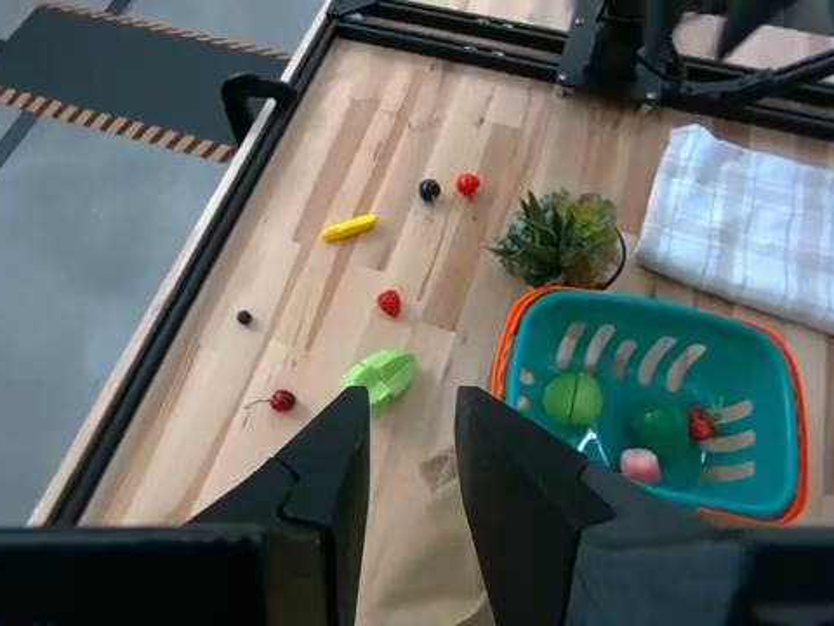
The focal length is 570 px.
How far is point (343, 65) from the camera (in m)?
0.75
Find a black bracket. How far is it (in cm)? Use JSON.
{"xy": [245, 87], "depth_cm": 68.6}
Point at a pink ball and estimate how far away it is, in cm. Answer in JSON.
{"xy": [638, 459], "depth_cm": 48.6}
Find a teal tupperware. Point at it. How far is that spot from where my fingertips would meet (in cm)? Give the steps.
Where the fingertips would meet: at (422, 416), depth ≈ 11.0 cm
Teal tupperware: at (622, 327), depth ≈ 50.5 cm
Ahead = object depth − fingertip depth = 50.5 − 11.0 = 39.5 cm
Right of the fingertips ≈ 21.7 cm
Down from the fingertips ≈ -1.0 cm
Straight-line distance = √(ahead² + right² + down²) = √(39.5² + 21.7² + (-1.0)²) = 45.1 cm
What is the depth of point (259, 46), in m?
2.00
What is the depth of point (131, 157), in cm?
179.6
